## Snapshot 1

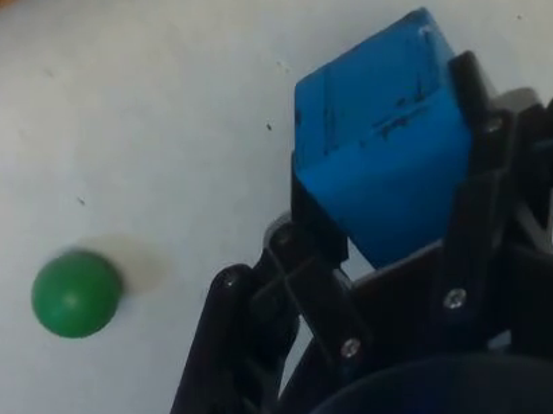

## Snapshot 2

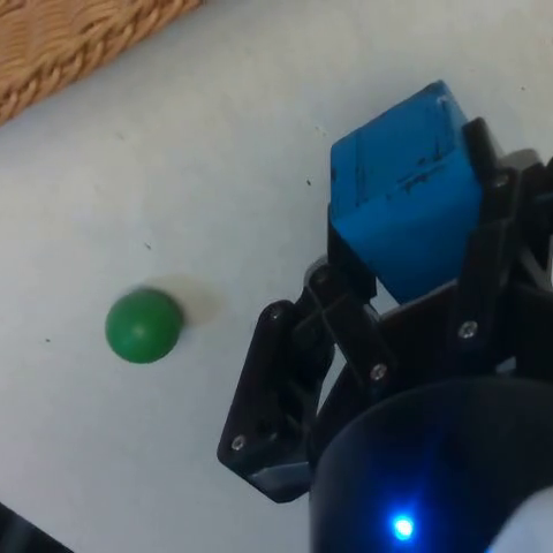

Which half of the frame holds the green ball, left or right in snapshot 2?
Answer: left
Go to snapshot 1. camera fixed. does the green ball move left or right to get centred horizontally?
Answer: right
